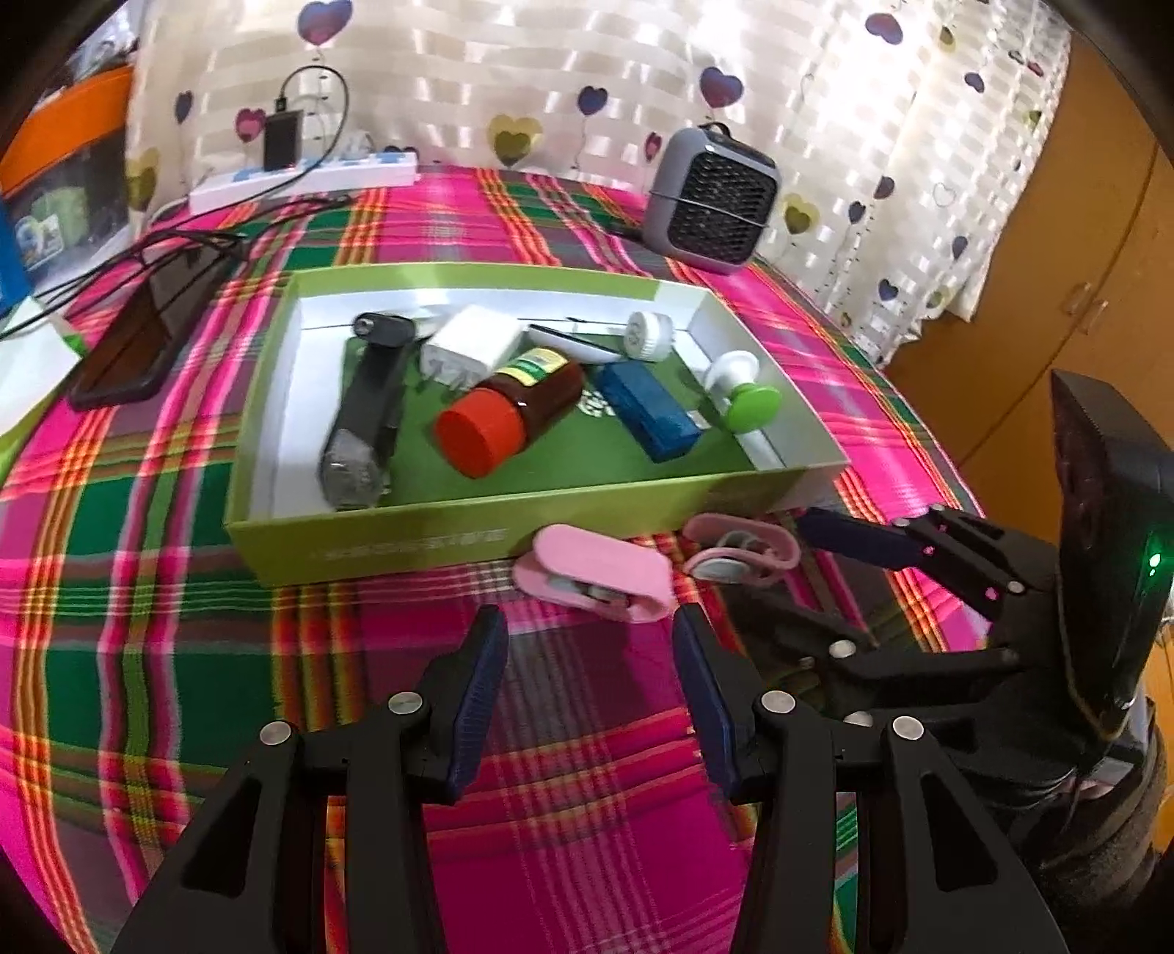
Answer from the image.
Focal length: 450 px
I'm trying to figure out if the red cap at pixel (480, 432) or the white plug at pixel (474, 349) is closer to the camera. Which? red cap
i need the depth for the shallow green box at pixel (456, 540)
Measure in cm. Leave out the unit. 12.7
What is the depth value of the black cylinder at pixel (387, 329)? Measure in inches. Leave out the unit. 5.5
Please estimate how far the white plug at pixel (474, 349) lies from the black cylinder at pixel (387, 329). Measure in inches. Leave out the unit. 1.7
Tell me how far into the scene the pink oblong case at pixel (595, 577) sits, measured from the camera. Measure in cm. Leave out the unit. 12.9
